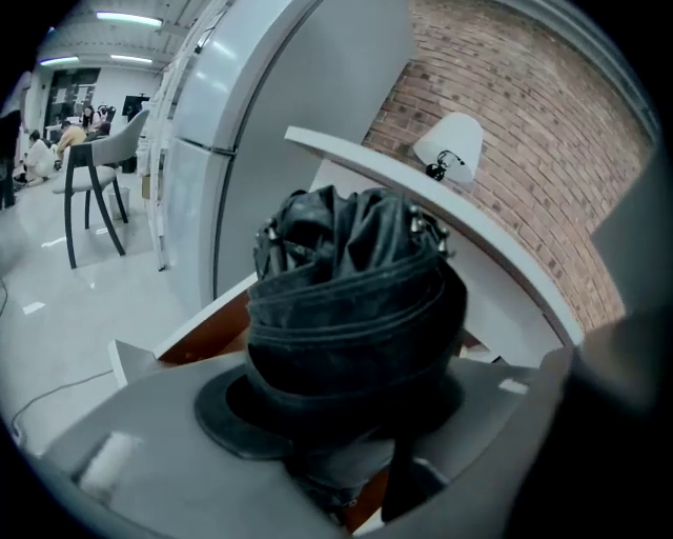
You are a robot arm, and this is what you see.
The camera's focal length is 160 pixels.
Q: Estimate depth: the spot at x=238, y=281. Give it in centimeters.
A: 49.4 centimetres
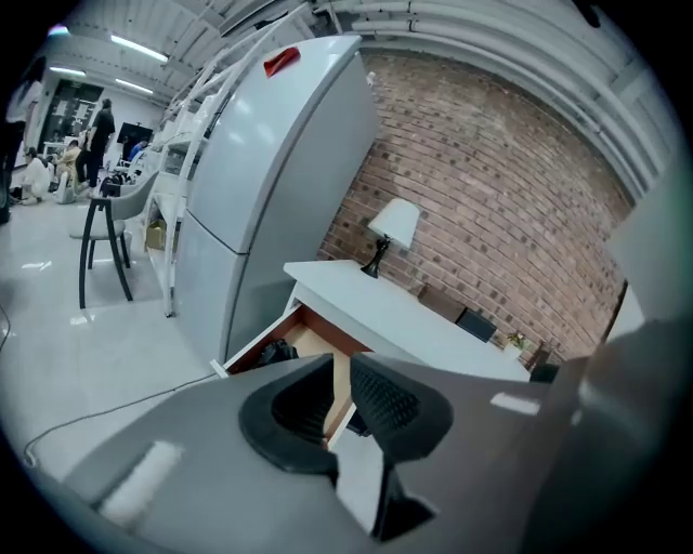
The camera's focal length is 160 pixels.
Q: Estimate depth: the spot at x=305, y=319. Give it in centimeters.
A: 54.4 centimetres
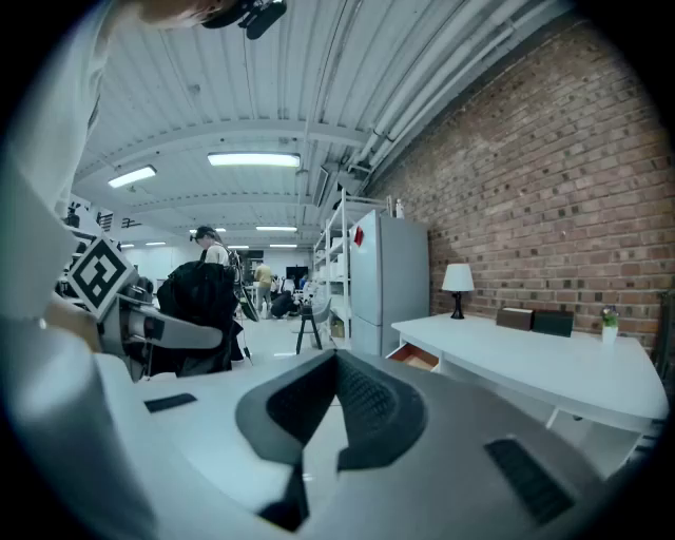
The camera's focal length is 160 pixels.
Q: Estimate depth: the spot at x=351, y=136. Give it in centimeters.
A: 171.2 centimetres
